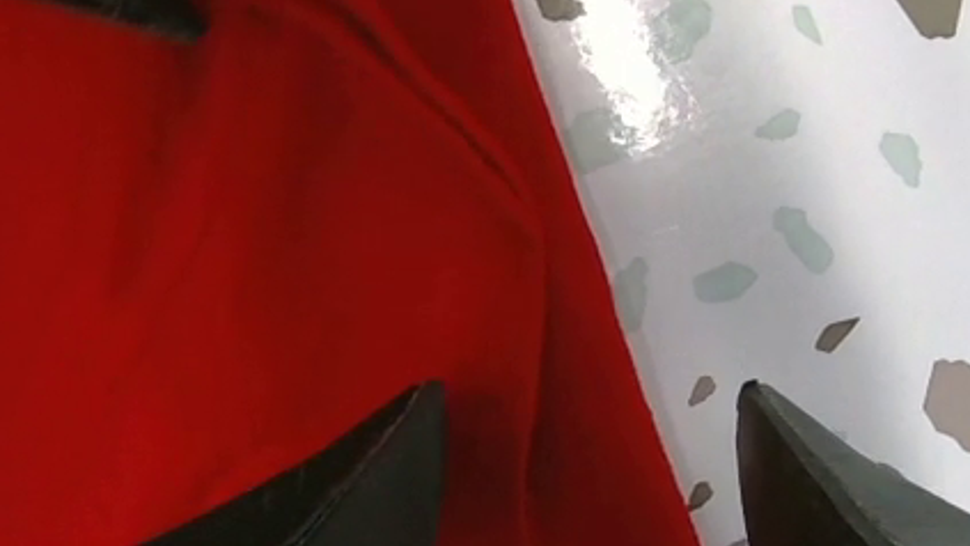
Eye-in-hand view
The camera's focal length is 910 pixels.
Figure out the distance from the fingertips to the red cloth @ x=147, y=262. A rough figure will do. It's 4 inches.
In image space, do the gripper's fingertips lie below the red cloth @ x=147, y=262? Yes.
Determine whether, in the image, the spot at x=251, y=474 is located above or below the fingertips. The spot at x=251, y=474 appears below the fingertips in the image.
